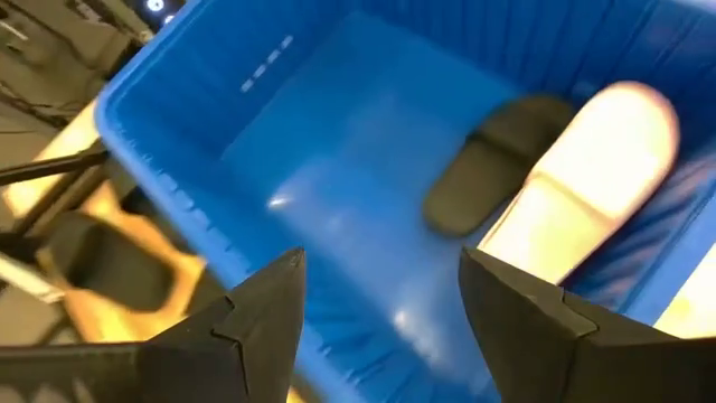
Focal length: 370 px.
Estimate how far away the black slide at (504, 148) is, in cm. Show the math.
True size ~ 22.9 cm
Opposite edges: (442, 232), (544, 95)
Apparent size = sqrt((544 - 442)**2 + (232 - 95)**2) = 171 px
Distance from the camera = focal length * true size / apparent size = 370 * 22.9 / 171 = 49.5 cm
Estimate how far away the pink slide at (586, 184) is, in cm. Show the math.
True size ~ 9.3 cm
Opposite edges: (547, 152), (627, 218)
Apparent size = sqrt((627 - 547)**2 + (218 - 152)**2) = 104 px
Distance from the camera = focal length * true size / apparent size = 370 * 9.3 / 104 = 33.1 cm
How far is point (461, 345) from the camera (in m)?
0.425
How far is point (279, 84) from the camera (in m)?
0.615
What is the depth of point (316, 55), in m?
0.632
